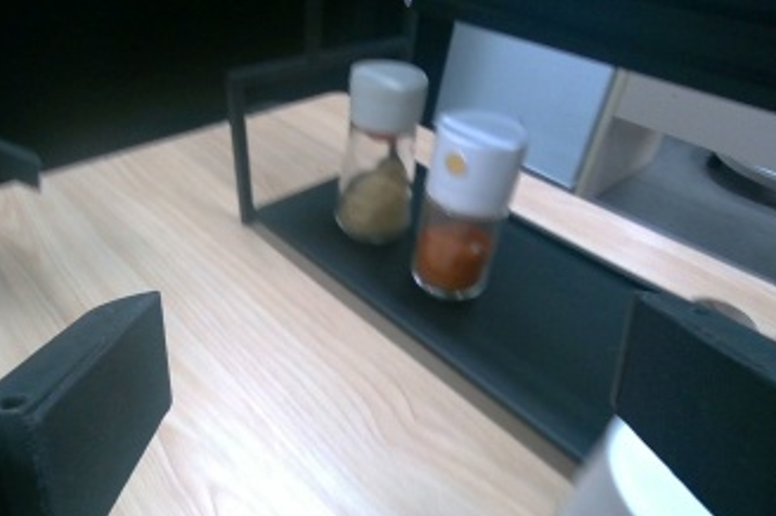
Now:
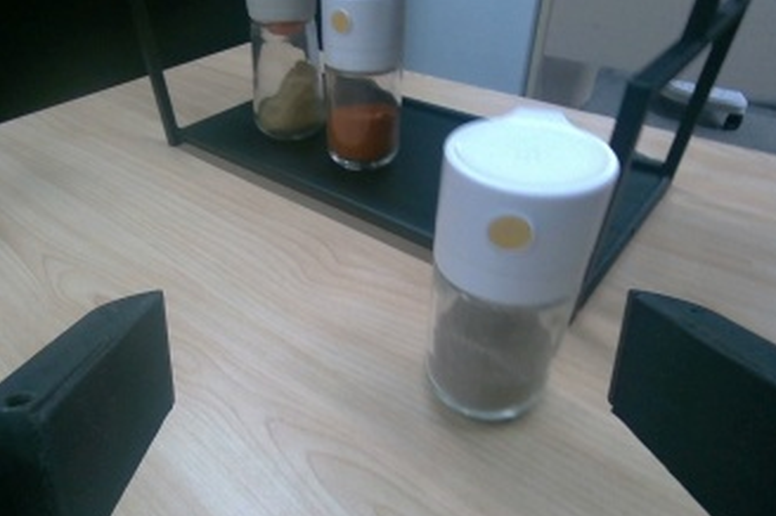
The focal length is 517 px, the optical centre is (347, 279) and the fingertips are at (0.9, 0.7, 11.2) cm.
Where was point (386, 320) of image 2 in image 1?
[469, 514]
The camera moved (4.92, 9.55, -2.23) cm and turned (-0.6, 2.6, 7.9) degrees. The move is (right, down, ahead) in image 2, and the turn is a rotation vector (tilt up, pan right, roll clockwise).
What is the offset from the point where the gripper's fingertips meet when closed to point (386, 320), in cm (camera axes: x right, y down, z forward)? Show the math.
Same point in image 1: (469, 514)
Lens distortion: small
Corrected for the turn = (469, 514) rotated by (0.6, -2.6, -7.9) degrees = (474, 488)
Shift in y = 488 − 320 = 168 px
Pixels from centre = 488 − 279 = 209 px
Depth = (focal length × move down − pixels from centre × move ahead) / shift = (517 × 9.55 − 209 × (-2.23)) / 168 = (4937.35 − (-466.07)) / 168 = 5403.42 / 168 = 32.2 cm
Right of the camera = (x − centre x) × depth / focal length = (386 − 347) × 32.2 / 517 = 2.4 cm
Down from the camera = (y − centre y) × depth / focal length = (320 − 279) × 32.2 / 517 = 2.6 cm
From the fingertips = (right, down, depth) − fingertips = (2.4, 2.6, 32.2) − (0.9, 0.7, 11.2) = (1.5, 1.9, 21.0) cm
Between the fingers? no
